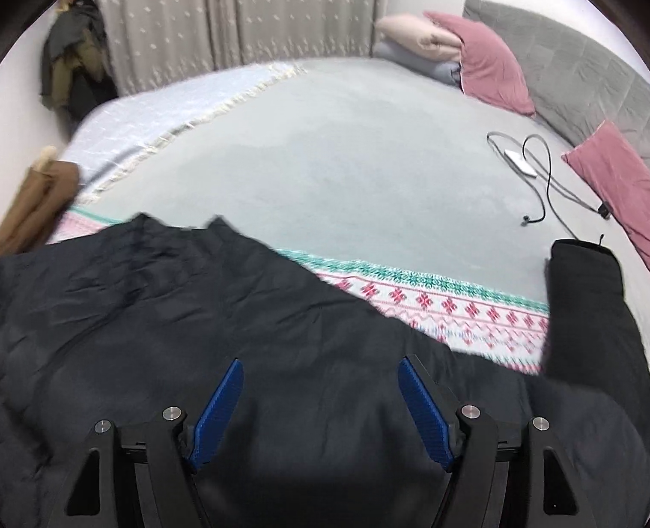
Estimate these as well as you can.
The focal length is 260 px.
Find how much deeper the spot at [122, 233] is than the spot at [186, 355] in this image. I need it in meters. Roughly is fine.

0.07 m

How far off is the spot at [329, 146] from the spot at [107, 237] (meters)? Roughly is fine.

0.38 m

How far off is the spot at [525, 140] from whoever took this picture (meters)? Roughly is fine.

0.58 m

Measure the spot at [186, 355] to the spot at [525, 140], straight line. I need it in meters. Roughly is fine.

0.96 m

